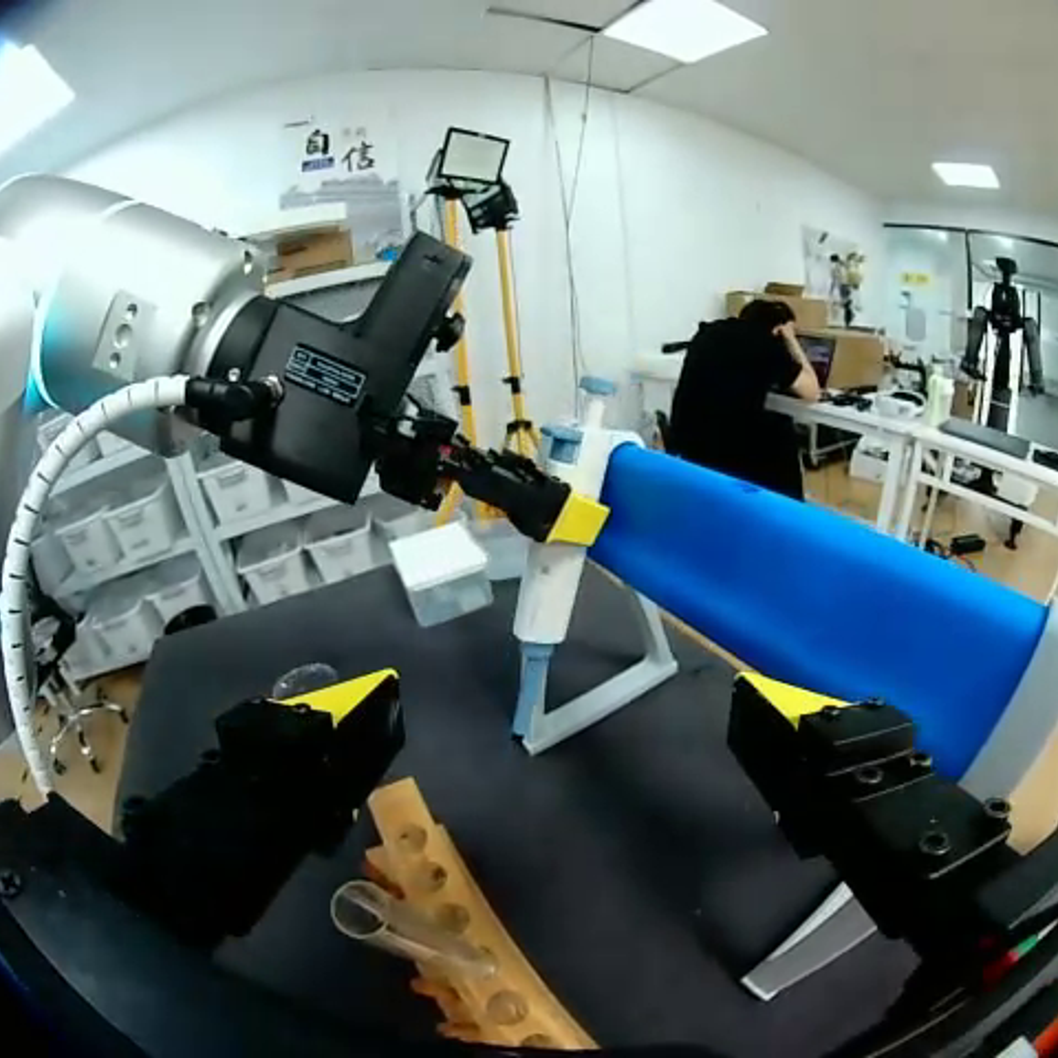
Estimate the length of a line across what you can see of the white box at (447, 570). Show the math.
True size ≈ 10.6 cm
Edges: (403, 587), (486, 556)
Size in the image = √((486 − 403)² + (587 − 556)²) = 89 px
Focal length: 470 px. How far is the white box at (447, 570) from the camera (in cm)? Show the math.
Depth = focal length × true size / size in the image = 470 × 10.6 / 89 = 56.0 cm
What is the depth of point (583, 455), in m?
0.235
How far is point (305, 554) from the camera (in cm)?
179.2
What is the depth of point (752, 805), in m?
0.289
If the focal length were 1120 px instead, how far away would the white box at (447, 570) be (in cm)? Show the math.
Depth = focal length × true size / size in the image = 1120 × 10.6 / 89 = 133.4 cm
